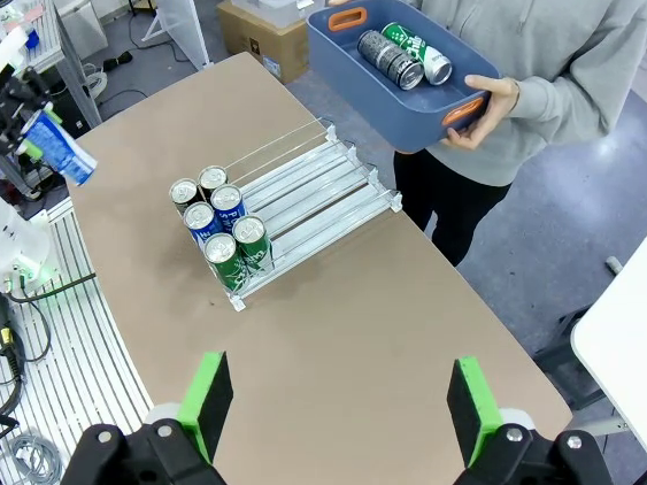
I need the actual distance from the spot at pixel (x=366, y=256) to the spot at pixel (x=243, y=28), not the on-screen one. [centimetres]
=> I get 191.6 cm.
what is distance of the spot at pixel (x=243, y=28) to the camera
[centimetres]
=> The camera is 211.7 cm from the spot at pixel (x=243, y=28).
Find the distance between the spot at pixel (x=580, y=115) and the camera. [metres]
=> The camera is 0.553 m from the spot at pixel (x=580, y=115).
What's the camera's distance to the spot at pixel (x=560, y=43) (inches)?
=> The spot at pixel (x=560, y=43) sits about 20.0 in away.
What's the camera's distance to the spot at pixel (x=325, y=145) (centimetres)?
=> Roughly 89.0 cm.
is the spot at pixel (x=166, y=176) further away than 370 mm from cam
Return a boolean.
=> True
